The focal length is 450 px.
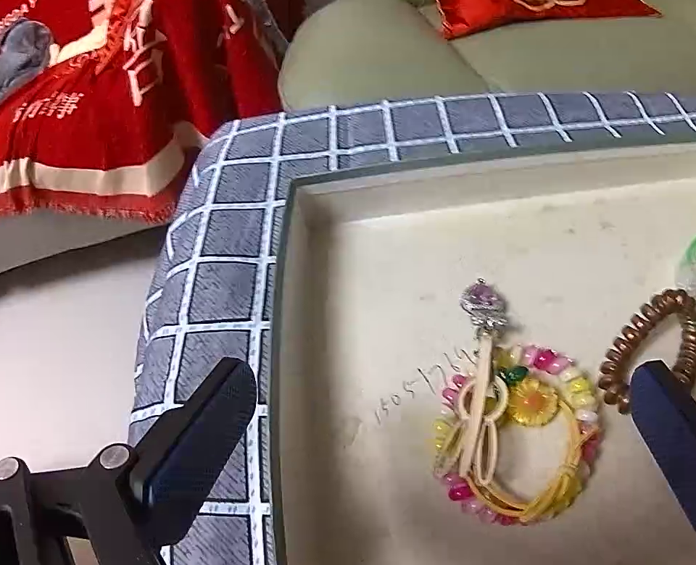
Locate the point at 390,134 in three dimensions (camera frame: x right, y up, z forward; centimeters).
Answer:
(2.7, 10.0, 29.0)

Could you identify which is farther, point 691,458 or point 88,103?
point 88,103

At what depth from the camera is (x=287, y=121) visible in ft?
1.030

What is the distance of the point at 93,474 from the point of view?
0.234 ft

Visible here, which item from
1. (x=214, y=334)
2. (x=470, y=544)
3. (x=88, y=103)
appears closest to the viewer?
(x=470, y=544)

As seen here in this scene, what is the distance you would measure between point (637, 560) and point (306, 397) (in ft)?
0.466

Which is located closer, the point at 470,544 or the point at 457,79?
the point at 470,544

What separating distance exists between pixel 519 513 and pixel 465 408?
0.043 m

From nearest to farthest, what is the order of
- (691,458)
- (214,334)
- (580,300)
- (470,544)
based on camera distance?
1. (691,458)
2. (470,544)
3. (580,300)
4. (214,334)

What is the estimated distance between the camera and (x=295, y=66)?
52.9cm

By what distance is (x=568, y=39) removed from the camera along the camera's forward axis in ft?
1.768

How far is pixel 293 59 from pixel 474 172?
430 millimetres

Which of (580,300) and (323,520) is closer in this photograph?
(323,520)

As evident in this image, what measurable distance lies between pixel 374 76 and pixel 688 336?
439mm

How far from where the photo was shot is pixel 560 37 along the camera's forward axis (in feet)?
1.791

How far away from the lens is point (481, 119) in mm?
285

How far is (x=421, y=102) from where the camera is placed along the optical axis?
11.90 inches

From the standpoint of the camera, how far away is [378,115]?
0.302 meters

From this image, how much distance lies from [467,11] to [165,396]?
2.302 ft

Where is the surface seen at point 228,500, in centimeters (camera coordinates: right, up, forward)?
(-5.1, -8.8, 16.2)

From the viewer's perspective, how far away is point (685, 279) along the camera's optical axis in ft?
0.538

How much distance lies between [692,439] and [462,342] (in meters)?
0.119

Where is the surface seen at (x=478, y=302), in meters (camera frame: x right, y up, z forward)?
(0.054, -0.009, 0.182)
